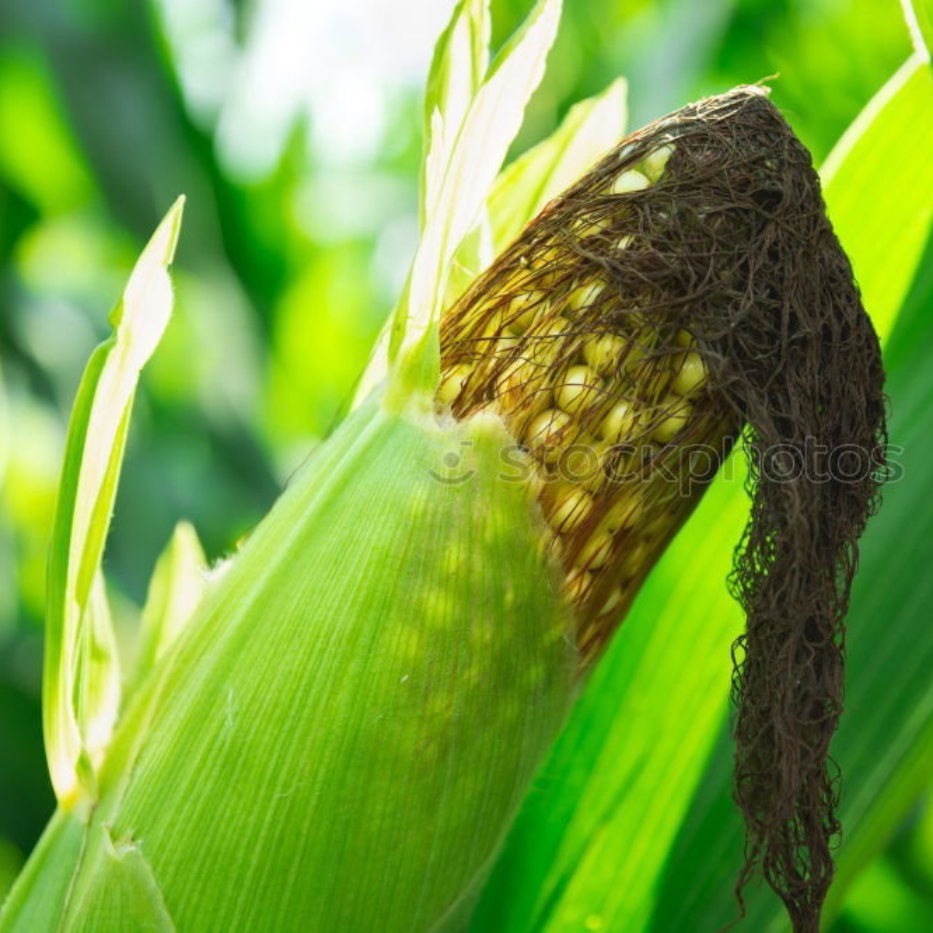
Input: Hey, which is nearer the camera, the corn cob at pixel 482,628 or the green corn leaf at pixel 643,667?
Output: The corn cob.
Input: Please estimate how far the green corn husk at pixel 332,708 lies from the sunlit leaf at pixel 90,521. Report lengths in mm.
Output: Roughly 56 millimetres.
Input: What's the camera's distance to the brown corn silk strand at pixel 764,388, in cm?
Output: Roughly 28.1 centimetres.
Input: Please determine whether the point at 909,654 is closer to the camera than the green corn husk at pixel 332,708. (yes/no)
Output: No.
